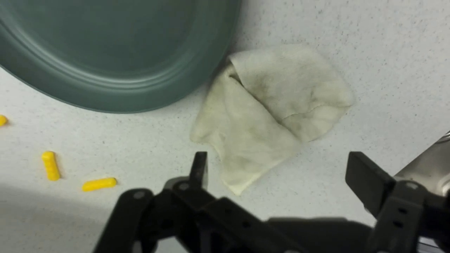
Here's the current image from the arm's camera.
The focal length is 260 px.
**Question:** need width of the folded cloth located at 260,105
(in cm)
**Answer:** 17.5 centimetres

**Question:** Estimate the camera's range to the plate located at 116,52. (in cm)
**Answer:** 27.5 centimetres

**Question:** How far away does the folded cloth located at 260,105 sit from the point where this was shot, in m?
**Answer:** 0.287 metres

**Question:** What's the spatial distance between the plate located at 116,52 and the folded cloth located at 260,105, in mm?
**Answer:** 165 millimetres

